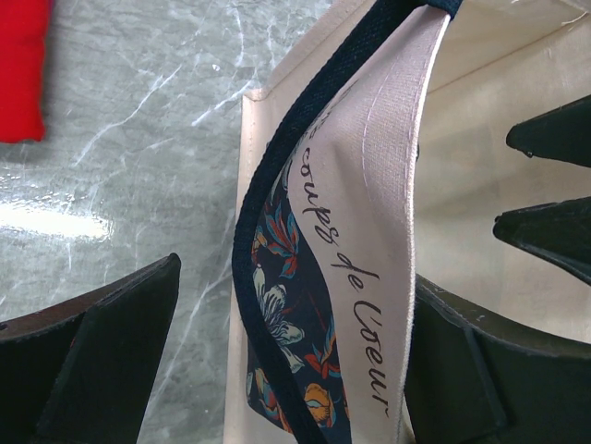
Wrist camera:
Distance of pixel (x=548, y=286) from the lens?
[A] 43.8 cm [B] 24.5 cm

B

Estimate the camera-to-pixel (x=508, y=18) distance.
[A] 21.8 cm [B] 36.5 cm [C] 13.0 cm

A

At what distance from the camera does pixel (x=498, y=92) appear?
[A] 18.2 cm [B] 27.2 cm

B

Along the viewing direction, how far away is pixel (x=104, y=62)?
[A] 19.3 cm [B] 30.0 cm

B

